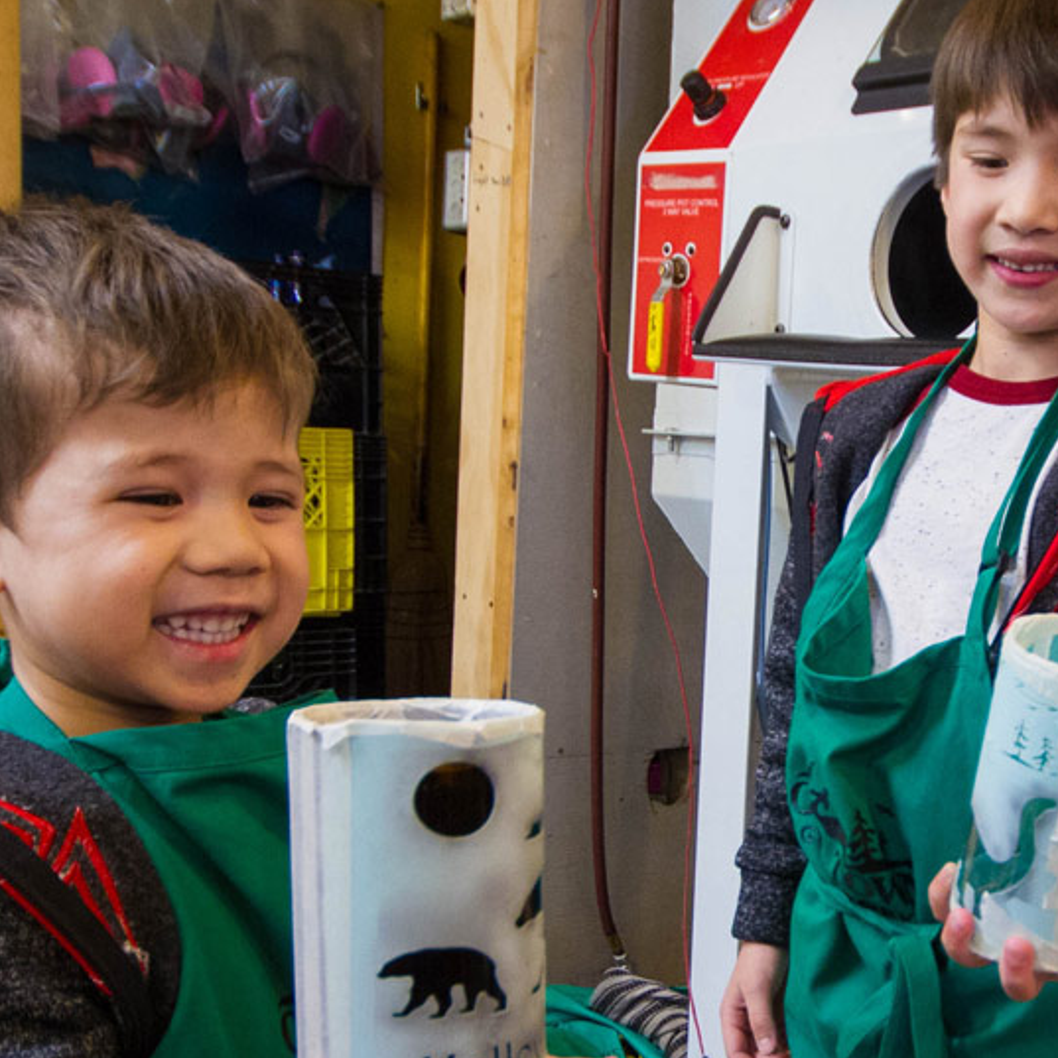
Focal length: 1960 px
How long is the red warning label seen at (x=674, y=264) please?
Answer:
about 0.23 m
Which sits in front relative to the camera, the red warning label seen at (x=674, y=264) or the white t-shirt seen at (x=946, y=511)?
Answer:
the white t-shirt
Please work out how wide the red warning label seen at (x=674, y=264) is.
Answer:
about 0.09 m
